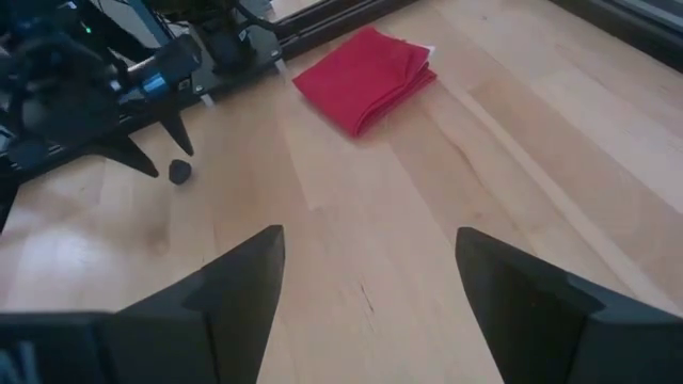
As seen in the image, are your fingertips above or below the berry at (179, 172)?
Below
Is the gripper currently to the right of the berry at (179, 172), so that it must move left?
Yes
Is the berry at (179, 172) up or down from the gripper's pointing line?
Down
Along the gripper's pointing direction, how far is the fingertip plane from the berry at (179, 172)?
27.2 cm
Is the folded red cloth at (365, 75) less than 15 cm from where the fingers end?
No
